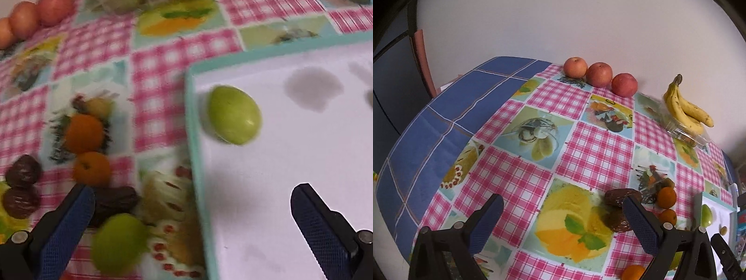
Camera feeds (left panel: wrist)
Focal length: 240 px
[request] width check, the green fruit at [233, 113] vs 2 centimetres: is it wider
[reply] yep
